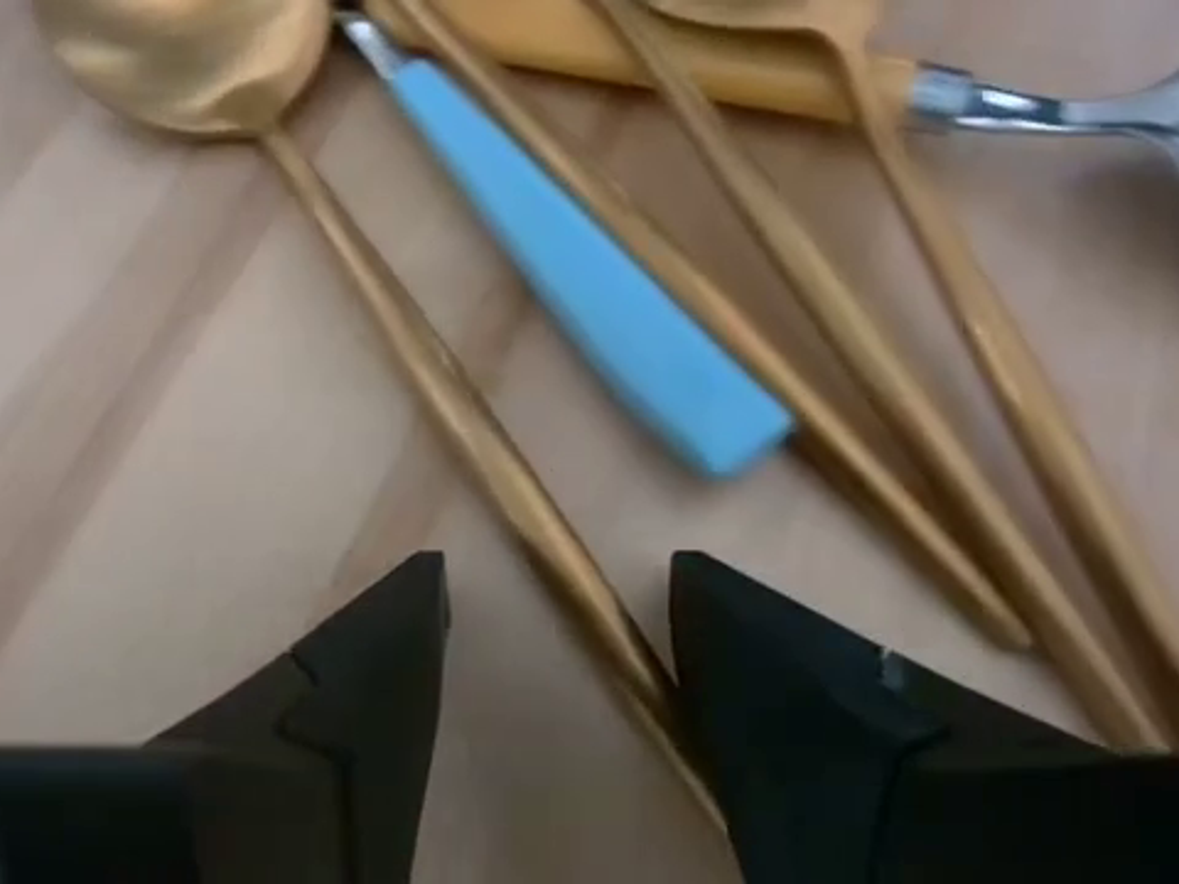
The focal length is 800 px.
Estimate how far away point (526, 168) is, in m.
0.12
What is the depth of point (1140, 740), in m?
0.10
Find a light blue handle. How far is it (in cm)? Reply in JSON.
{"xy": [664, 367], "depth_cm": 10.8}
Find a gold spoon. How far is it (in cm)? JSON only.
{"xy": [202, 65], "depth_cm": 12.8}
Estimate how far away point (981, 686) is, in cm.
10.2
